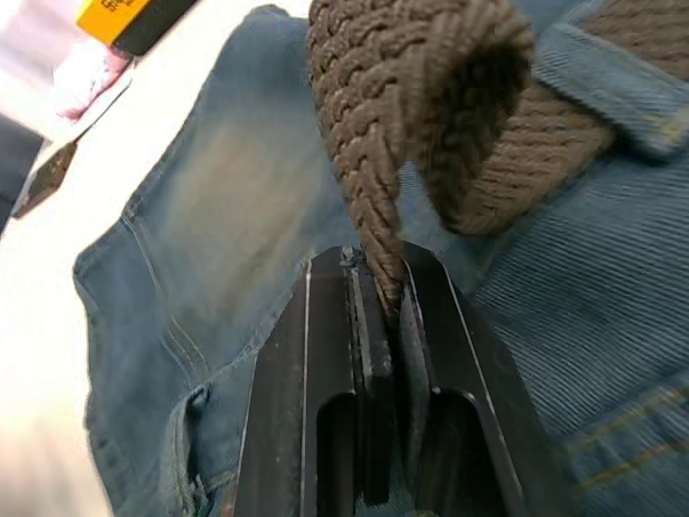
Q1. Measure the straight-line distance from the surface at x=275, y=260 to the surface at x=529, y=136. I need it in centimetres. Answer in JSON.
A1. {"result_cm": 12.2}

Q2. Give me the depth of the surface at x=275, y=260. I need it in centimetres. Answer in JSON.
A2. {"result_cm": 20.4}

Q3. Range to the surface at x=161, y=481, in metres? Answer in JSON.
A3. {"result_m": 0.191}

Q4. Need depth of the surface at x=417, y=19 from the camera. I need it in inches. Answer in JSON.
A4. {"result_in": 2.6}

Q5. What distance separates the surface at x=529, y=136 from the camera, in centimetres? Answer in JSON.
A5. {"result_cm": 12.0}

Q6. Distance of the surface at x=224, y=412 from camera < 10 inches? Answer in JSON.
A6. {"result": true}

